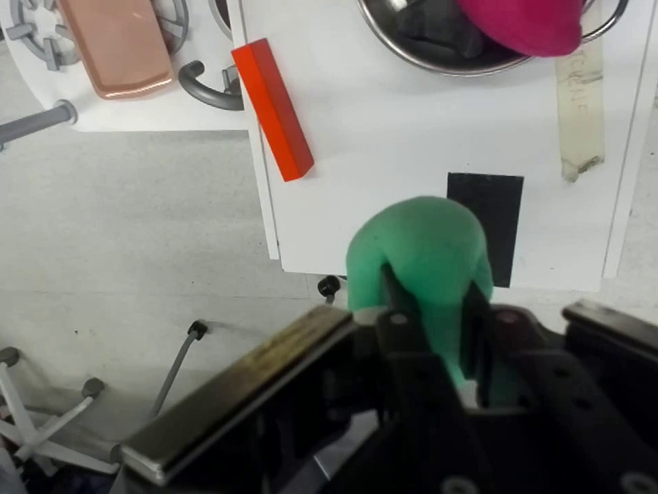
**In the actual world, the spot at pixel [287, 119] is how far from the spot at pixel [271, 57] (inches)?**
roughly 1.6 inches

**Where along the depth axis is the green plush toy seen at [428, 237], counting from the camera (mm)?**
roughly 154 millimeters

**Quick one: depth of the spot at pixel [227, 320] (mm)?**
roughly 1557 millimeters

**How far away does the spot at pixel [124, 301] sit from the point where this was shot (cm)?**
roughly 164.3 centimeters

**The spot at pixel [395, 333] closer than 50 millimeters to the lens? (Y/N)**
N

